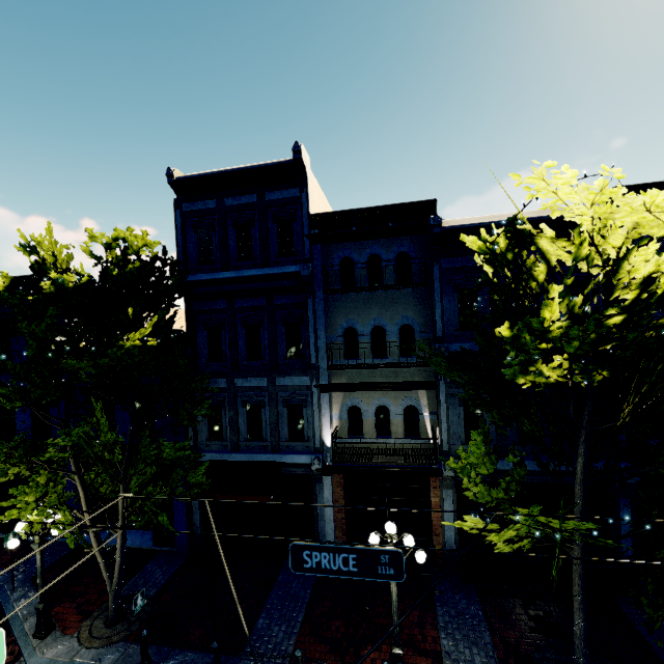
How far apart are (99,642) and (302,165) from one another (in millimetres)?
15333

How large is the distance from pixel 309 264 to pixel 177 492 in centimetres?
837

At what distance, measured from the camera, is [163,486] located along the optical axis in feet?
36.5

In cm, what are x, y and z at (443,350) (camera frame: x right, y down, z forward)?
(348, 57, 1036)

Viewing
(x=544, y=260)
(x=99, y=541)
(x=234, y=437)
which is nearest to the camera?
(x=544, y=260)

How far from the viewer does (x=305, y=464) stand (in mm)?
11734

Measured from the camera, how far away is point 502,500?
318 inches

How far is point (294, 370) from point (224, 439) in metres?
3.92

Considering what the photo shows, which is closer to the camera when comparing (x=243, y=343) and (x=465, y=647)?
(x=465, y=647)

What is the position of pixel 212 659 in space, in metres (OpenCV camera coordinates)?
(-3.03, 8.27, 8.39)

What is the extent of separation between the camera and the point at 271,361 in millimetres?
12453

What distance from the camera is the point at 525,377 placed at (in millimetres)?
6145

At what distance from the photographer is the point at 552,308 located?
18.2 ft

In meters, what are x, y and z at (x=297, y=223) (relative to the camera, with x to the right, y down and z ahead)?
(-1.26, -3.93, 12.05)

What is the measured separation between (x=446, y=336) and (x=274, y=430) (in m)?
6.93

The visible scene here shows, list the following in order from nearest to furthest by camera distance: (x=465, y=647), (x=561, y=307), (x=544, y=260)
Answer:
(x=561, y=307)
(x=544, y=260)
(x=465, y=647)

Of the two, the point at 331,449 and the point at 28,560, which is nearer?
the point at 331,449

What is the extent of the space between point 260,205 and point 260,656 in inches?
510

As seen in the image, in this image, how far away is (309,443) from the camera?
12.0 m

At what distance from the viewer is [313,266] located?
11.9 metres

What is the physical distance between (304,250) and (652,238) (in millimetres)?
10830

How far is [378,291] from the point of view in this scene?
11.5 meters

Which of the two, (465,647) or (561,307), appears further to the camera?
(465,647)
